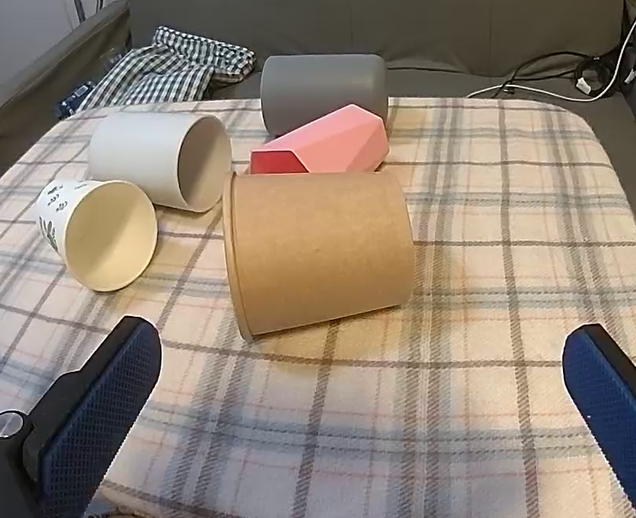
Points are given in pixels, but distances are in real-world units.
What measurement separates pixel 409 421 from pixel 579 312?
0.384 ft

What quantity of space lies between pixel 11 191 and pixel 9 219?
51 millimetres

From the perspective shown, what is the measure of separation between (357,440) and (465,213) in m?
0.17

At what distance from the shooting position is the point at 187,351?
0.870 feet

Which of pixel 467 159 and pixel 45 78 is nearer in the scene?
pixel 467 159

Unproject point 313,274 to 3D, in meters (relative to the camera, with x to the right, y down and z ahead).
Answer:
(-0.002, 0.007, 0.216)

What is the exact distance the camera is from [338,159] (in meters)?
0.29

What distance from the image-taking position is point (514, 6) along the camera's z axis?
794 mm

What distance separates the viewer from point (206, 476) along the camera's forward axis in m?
0.21

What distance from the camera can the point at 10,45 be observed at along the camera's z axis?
1.36 m

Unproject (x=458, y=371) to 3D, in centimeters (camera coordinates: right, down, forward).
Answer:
(7.0, 5.9, 23.6)

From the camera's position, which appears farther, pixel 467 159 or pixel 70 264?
pixel 467 159

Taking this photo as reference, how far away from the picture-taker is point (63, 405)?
0.08 metres

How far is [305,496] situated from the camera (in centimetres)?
19.9

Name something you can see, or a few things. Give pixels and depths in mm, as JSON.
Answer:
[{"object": "plain white cup", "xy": [160, 158], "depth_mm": 312}, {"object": "grey cup", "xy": [323, 90], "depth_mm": 368}, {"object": "brown paper cup", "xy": [317, 251], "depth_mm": 216}, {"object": "pink faceted cup", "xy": [321, 149], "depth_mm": 291}]

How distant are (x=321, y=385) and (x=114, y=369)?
16.2 cm

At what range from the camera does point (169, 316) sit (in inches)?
11.26

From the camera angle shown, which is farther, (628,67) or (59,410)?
(628,67)
